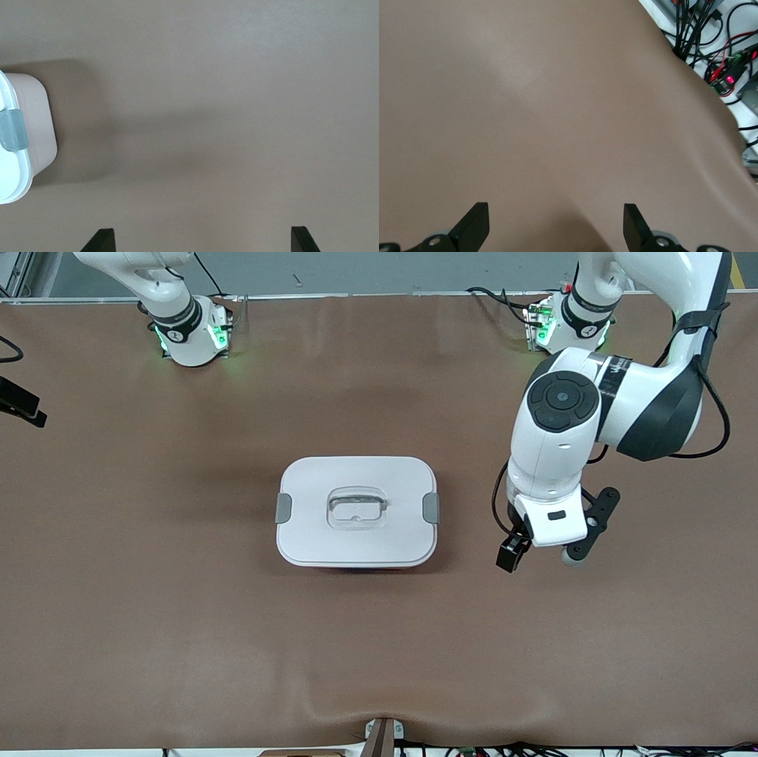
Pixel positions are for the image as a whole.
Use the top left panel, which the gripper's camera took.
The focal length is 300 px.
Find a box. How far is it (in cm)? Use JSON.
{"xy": [21, 140], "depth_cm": 46.7}
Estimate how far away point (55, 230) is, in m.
0.662
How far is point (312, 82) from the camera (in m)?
0.594
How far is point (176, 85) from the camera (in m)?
0.597
